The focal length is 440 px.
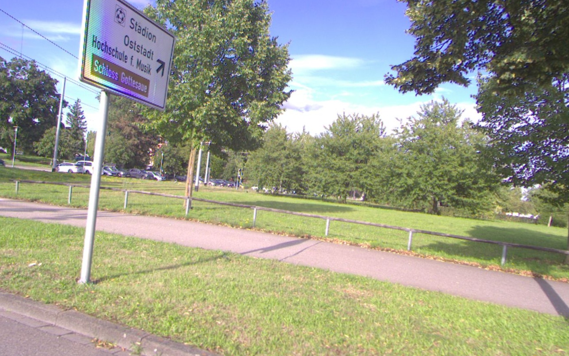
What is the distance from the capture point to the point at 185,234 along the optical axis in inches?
417

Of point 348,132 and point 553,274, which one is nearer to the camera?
point 553,274

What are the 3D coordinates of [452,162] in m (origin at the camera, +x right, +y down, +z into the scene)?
(13.52, -1.19, 35.50)

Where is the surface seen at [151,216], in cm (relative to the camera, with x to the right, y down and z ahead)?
(-424, 118, 1385)

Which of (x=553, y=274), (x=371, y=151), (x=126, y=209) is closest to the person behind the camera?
(x=553, y=274)

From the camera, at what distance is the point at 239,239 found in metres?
10.7

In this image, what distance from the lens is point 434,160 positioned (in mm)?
36411

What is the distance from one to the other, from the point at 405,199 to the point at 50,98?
60729 millimetres

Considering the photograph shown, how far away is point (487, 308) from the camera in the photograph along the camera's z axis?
251 inches

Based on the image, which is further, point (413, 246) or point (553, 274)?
point (413, 246)

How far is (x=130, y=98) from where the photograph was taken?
5812 mm

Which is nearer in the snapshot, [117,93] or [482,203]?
[117,93]

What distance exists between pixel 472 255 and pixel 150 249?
9.00m

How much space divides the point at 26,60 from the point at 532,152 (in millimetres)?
77442

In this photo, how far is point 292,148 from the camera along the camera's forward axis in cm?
4872

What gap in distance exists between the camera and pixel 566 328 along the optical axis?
579 cm

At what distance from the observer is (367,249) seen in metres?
11.6

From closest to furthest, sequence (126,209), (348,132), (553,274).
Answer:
(553,274)
(126,209)
(348,132)

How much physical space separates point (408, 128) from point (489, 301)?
33332mm

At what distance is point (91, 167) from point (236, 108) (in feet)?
149

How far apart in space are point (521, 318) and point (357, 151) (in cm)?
3769

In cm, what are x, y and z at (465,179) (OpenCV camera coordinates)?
(1431, 18, 3476)

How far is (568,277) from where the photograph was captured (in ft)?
32.6
